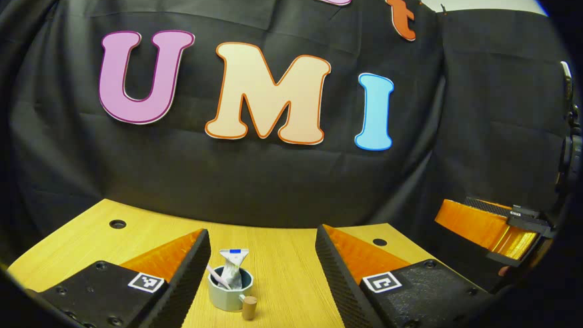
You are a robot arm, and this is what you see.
1. If you measured straight from pixel column 188, row 181 to pixel column 137, row 76 with a ruler, what would you get in inches?
14.7 inches
2. What's the 3D distance pixel column 417, row 93 to pixel column 298, row 213 in inches?
26.4 inches
3. Need the closer of pixel column 435, row 153 and pixel column 137, row 76 to the camera.
Pixel column 137, row 76
4. depth of pixel column 298, row 213
[inches]
27.6 inches
5. Camera-to-pixel column 188, row 181 range in inches?
22.2 inches
6. Tell me how far into the scene pixel column 244, row 273 sits, measured from the camera. [inches]
13.3 inches
7. Please compute the straight-line distance between pixel column 435, row 153 and pixel column 244, row 273. [inches]
32.0 inches
